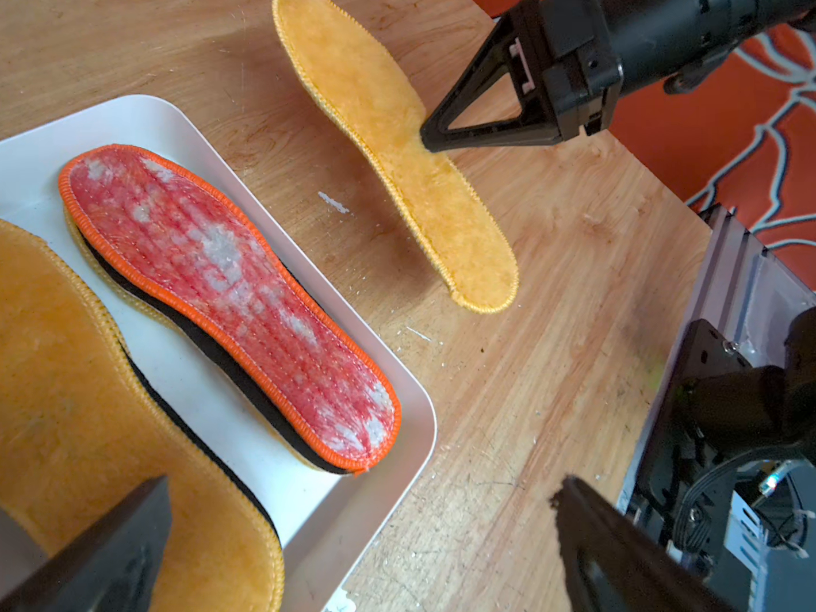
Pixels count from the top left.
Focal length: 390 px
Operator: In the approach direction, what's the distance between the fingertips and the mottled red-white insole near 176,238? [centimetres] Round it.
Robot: I'd say 15 cm.
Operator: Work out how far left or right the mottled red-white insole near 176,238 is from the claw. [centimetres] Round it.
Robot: 10 cm to the left or so.
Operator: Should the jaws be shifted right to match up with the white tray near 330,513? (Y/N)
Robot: N
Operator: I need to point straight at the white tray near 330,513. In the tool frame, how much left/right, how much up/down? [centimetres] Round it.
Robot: It's 1 cm to the left and 12 cm down.
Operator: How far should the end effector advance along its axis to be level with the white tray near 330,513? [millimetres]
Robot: 73 mm more.
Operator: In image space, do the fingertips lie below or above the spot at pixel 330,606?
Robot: In the image, the fingertips are above the spot at pixel 330,606.
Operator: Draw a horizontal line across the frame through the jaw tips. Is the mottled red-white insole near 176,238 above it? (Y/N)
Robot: Y.
